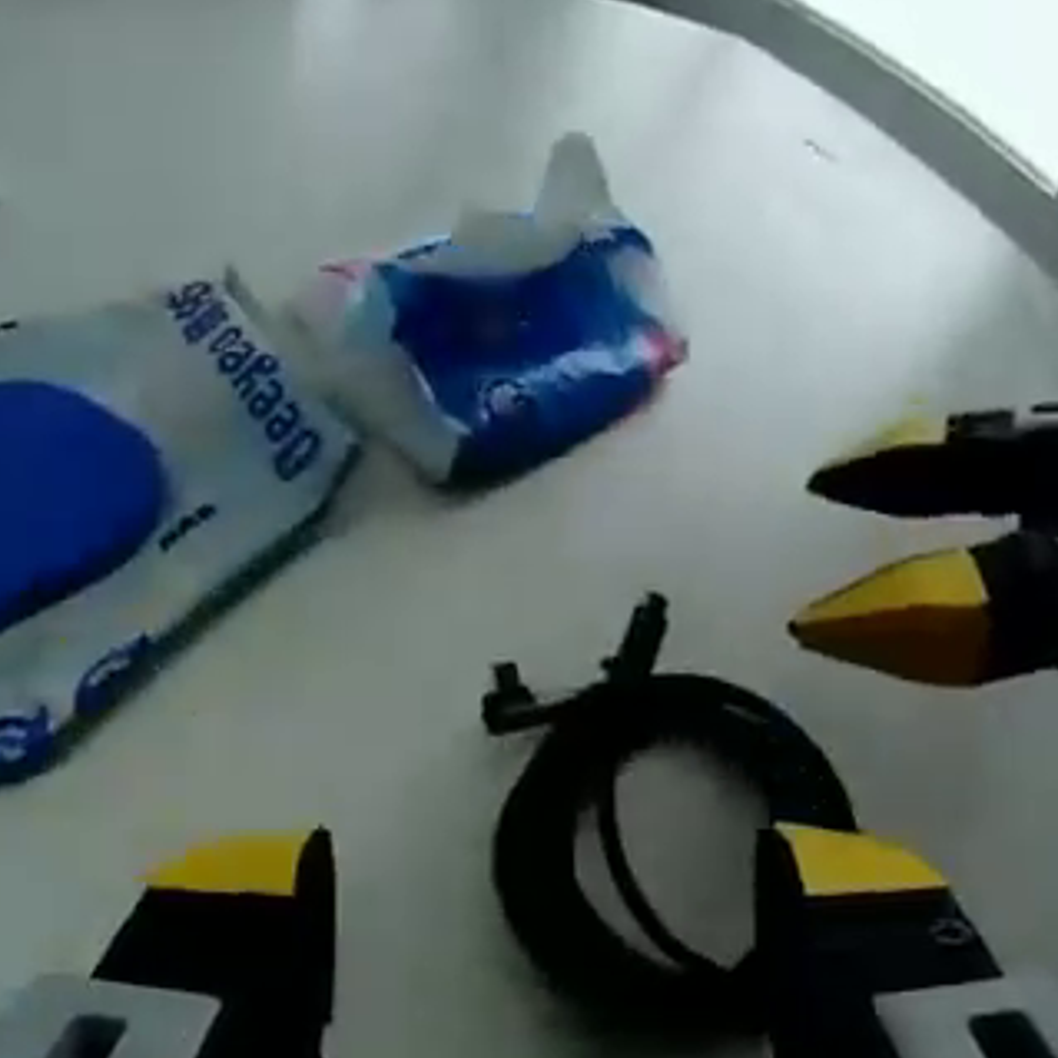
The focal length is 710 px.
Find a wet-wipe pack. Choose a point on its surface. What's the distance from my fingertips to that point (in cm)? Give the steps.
Where the fingertips would meet: pixel (568, 773), depth ≈ 12.4 cm
Wet-wipe pack: pixel (502, 339), depth ≈ 23.0 cm
Forward = object depth - fingertip depth = 23.0 - 12.4 = 10.6 cm
Right of the fingertips ≈ -2.4 cm
Down from the fingertips ≈ -10.4 cm
Total distance = √(forward² + right² + down²) = √(10.6² + (-2.4)² + (-10.4)²) = 15.0 cm
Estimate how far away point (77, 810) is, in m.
0.124
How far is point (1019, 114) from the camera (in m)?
1.483
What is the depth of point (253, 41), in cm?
37.3
